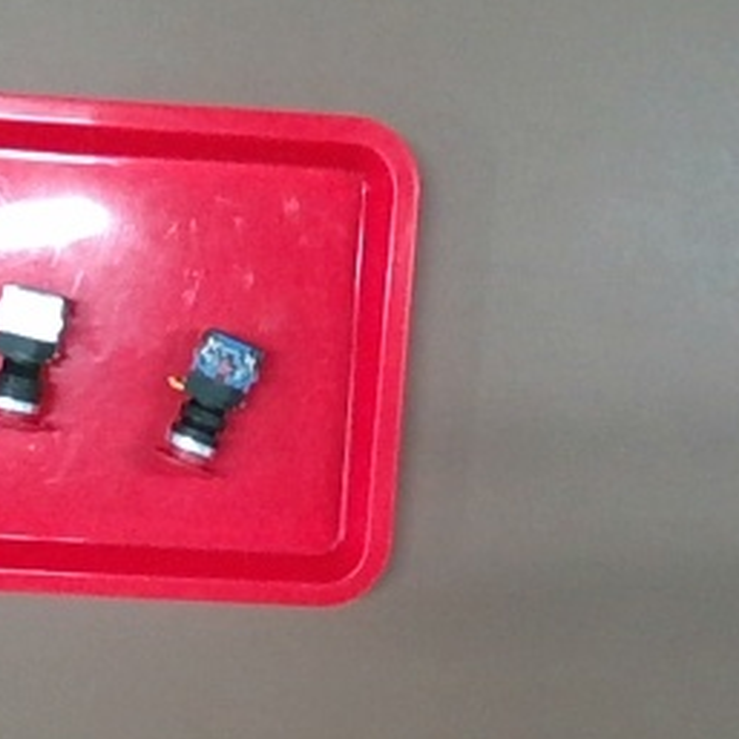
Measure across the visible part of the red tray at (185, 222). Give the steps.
Real size ≈ 26.1 cm
Edges: (78, 591), (104, 103)
Apparent size = √((104 - 78)² + (591 - 103)²) = 489 px
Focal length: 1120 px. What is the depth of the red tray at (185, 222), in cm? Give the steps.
Depth = focal length · real size / apparent size = 1120 · 26.1 / 489 = 59.8 cm
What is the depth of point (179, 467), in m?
0.641
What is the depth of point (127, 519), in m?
0.645
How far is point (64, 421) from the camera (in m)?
0.634
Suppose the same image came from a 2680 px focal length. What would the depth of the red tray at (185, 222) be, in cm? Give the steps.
Depth = focal length · real size / apparent size = 2680 · 26.1 / 489 = 143.0 cm
